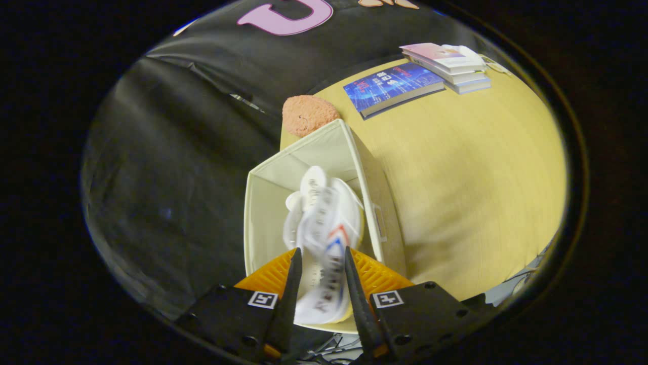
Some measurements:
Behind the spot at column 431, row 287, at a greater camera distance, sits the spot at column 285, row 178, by 23.0 cm.
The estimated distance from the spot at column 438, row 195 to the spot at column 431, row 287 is 23.3 cm.
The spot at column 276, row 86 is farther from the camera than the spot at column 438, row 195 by 31.5 cm.
